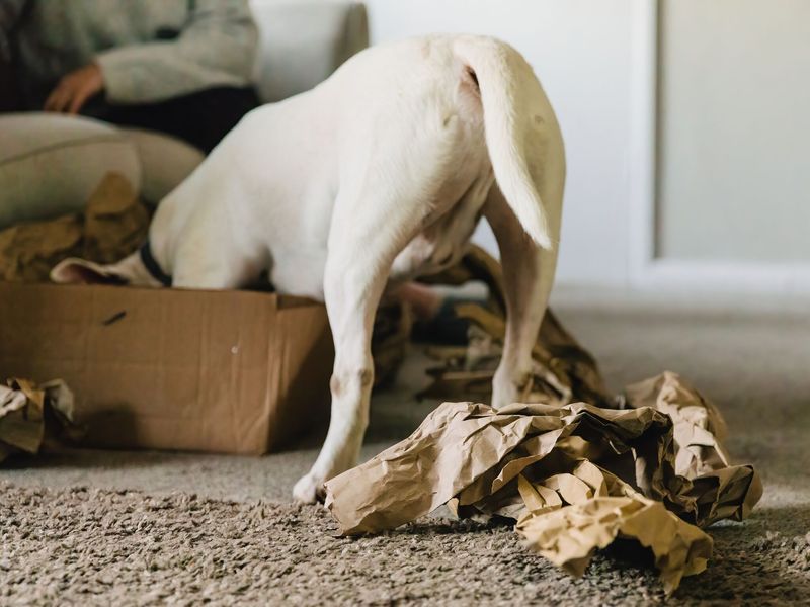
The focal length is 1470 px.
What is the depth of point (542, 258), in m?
1.828
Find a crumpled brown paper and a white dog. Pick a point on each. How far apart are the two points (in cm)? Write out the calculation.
Crumpled brown paper: at (563, 477), depth: about 151.7 cm
White dog: at (372, 205), depth: about 171.4 cm
Difference across the image: about 35.6 cm
Depth difference = 171.4 - 151.7 = 19.7 cm
Straight-line distance = sqrt(difference across the image^2 + depth difference^2) = sqrt(35.6^2 + 19.7^2) = 40.7 cm
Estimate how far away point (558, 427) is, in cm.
156.3
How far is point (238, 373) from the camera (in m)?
1.915
